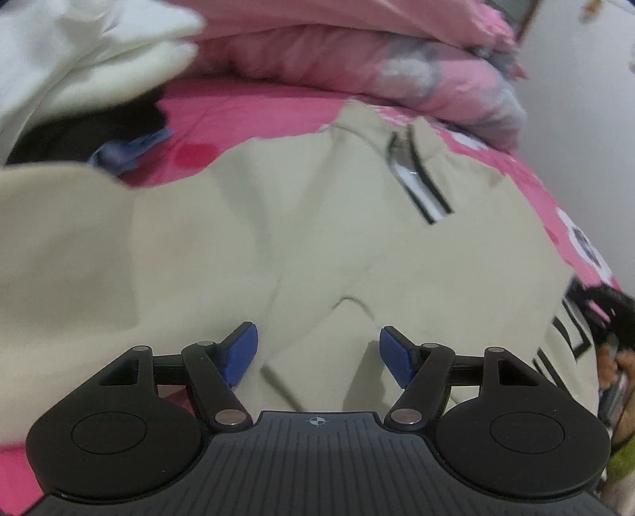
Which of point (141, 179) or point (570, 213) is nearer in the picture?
point (141, 179)

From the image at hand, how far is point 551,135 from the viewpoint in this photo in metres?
1.130

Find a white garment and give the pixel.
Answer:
(79, 52)

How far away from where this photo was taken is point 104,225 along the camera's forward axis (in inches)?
4.98

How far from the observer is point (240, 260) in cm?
18.7

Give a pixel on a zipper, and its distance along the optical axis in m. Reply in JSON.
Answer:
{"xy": [417, 178], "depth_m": 0.355}

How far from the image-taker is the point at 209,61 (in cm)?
34.4

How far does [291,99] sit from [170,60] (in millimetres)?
266

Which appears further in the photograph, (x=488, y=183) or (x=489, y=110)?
(x=489, y=110)

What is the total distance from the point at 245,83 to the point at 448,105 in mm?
413

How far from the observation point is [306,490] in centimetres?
4.2

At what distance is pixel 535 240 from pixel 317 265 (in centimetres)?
31.4

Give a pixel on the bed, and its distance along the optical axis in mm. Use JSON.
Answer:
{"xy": [254, 106], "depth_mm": 349}

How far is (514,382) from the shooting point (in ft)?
0.239

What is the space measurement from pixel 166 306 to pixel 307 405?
0.308ft

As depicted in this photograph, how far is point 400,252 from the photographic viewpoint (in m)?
0.221

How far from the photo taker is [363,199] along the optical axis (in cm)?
26.6

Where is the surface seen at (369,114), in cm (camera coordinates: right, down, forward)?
(6.3, -17.9, 33.3)

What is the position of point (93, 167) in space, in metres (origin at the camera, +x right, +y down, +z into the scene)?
(-0.118, -0.048, 0.116)

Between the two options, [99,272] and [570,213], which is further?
[570,213]
